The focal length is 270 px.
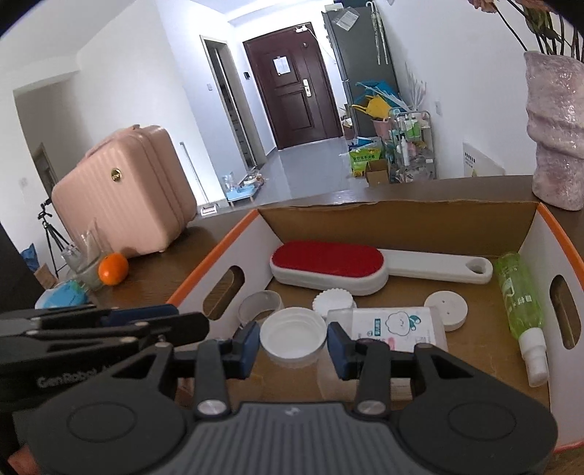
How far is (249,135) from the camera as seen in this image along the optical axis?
361.8cm

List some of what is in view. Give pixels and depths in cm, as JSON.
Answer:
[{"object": "white lid", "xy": [294, 334], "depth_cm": 13.9}]

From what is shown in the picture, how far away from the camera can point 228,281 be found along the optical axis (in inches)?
11.38

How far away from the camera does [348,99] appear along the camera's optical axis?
239.1 centimetres

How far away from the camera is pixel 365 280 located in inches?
9.54

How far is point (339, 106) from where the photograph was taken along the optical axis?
380.7cm

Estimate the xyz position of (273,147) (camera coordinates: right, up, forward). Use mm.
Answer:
(-355, 2007, 4356)

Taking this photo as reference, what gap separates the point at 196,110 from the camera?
7.602ft

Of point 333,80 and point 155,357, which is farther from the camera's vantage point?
point 333,80

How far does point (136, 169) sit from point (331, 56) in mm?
4346

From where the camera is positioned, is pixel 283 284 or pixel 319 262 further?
pixel 283 284

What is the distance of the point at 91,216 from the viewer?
16.96 inches

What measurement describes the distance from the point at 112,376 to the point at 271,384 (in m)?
0.16

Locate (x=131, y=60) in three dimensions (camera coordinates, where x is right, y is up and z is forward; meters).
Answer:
(-1.666, 2.093, 1.813)

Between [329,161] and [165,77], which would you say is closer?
[165,77]

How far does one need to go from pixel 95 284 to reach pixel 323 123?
4.44 meters

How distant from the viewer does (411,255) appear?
0.25 m

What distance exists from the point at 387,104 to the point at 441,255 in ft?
7.44
